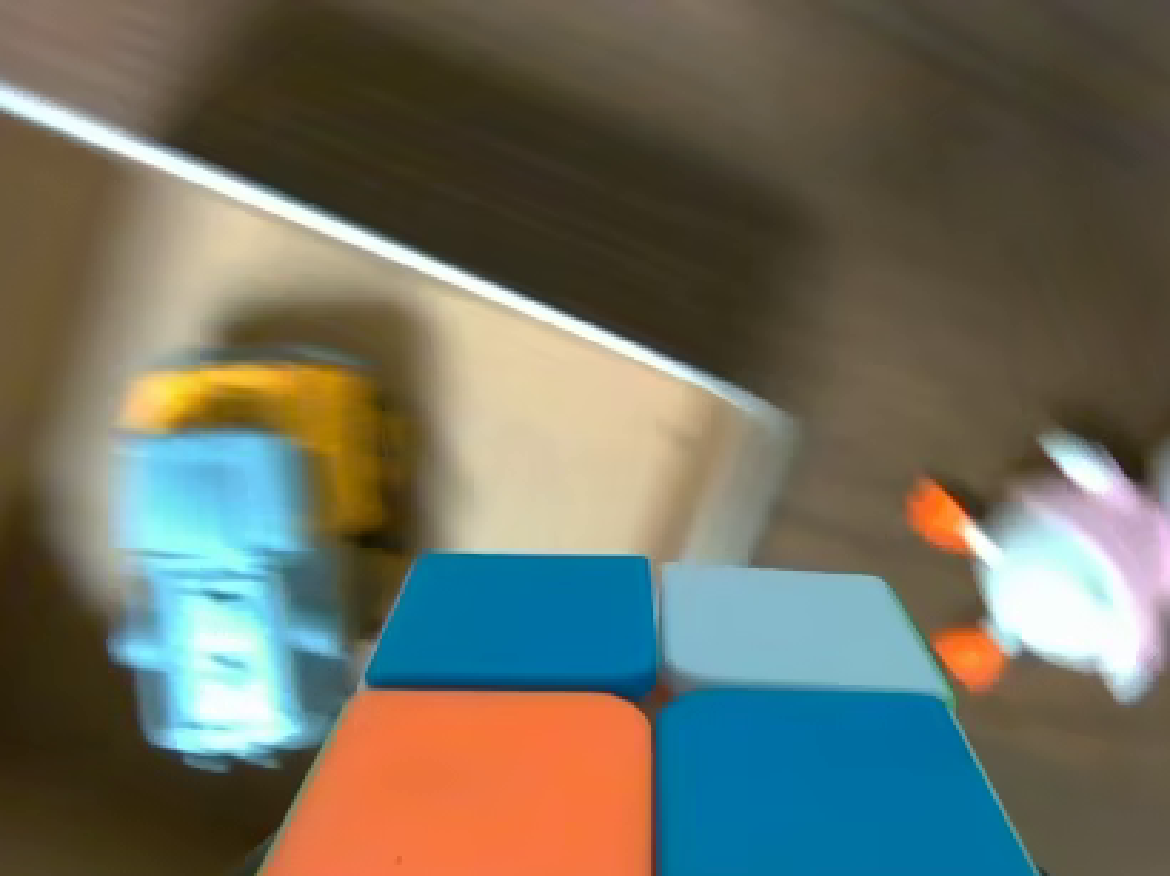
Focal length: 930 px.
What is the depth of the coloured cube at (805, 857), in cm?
5.8
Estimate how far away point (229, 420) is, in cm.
22.9
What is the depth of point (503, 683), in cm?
7.3
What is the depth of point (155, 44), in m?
0.26
